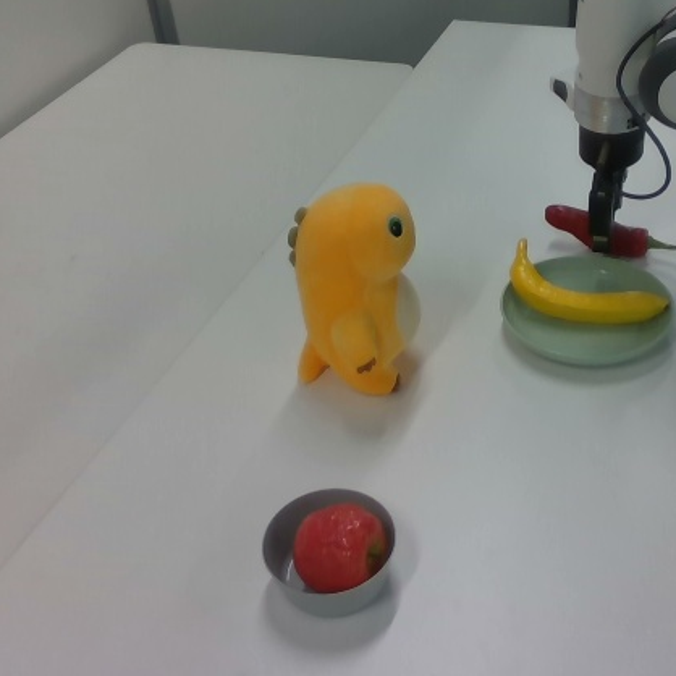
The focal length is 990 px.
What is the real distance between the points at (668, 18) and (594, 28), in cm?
7.5
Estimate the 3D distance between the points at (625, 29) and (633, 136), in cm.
14.2
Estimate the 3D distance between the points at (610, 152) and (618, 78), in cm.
9.9
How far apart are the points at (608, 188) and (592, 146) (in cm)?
5.9
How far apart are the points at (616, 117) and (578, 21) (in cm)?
11.4
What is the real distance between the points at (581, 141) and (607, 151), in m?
0.037
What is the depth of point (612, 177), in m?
1.150
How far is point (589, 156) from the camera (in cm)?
114.7
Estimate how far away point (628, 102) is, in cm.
107.6
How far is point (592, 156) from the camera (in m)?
1.143
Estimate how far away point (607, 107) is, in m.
1.081
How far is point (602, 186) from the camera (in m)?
1.151
